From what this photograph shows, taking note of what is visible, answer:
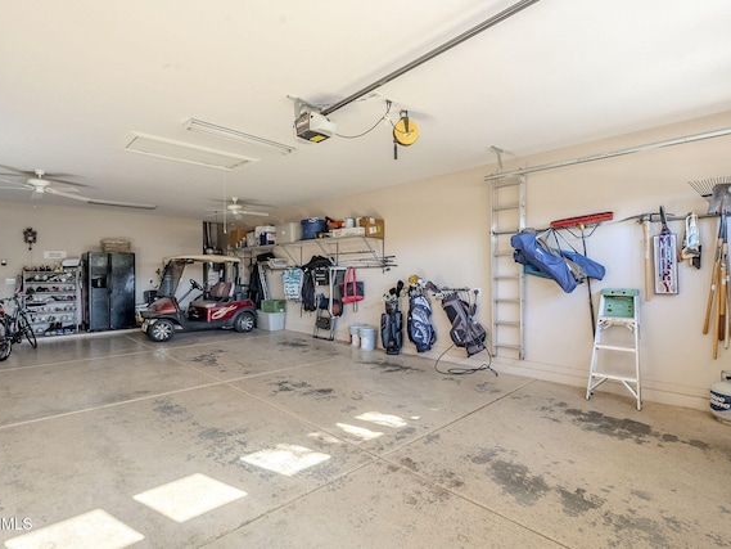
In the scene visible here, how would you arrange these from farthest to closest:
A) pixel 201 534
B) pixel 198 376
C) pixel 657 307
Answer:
1. pixel 198 376
2. pixel 657 307
3. pixel 201 534

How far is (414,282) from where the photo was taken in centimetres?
547

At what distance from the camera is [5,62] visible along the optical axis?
2290mm

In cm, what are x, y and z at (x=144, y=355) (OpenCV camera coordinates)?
(-332, 122, 551)

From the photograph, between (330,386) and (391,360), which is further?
(391,360)

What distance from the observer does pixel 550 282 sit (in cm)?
442

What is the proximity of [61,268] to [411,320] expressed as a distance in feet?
23.3

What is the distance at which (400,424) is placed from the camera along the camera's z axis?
3.13 metres

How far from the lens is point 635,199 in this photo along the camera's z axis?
383 centimetres

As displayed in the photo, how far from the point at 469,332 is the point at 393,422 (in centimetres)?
196

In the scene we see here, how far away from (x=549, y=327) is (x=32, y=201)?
29.0ft

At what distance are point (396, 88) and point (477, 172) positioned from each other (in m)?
2.49

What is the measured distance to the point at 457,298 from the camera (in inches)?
196

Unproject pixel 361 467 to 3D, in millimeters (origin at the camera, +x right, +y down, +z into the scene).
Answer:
(-29, 1254, 2444)

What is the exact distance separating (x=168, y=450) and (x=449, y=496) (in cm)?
192

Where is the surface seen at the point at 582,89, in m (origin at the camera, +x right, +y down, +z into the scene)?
(1.64, -1.40, 2.92)

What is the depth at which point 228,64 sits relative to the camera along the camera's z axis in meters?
2.42

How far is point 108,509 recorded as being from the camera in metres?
1.95

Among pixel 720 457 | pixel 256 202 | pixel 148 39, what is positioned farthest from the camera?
pixel 256 202

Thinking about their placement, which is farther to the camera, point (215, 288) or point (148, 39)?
point (215, 288)

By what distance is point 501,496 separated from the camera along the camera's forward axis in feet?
7.08

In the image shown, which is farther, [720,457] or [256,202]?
[256,202]

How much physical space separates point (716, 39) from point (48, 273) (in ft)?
31.7
